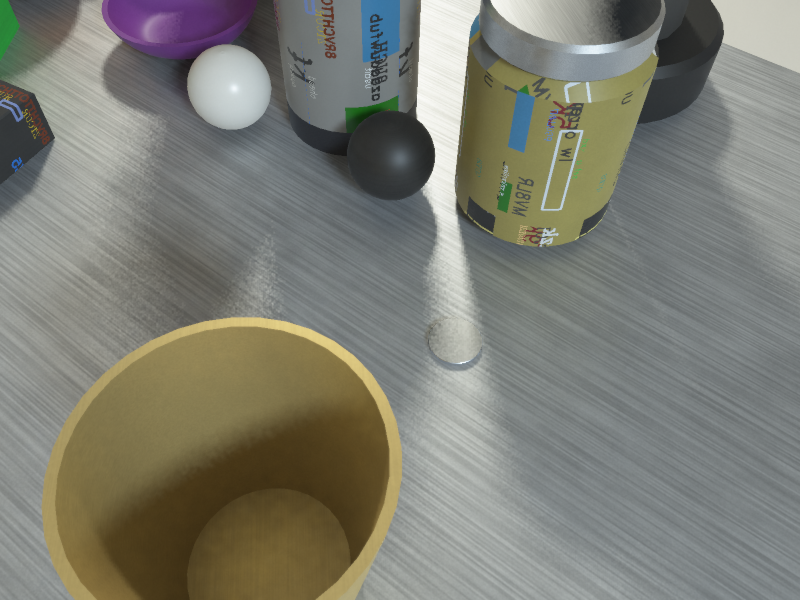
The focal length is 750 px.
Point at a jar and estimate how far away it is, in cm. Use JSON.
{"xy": [551, 112], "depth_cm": 26.8}
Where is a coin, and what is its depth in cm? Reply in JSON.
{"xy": [455, 341], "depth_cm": 30.2}
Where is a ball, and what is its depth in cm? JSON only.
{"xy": [391, 155], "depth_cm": 31.9}
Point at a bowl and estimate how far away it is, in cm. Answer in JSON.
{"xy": [177, 24], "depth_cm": 42.1}
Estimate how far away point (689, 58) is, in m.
0.359
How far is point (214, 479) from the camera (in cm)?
24.7
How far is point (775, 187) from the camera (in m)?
0.358
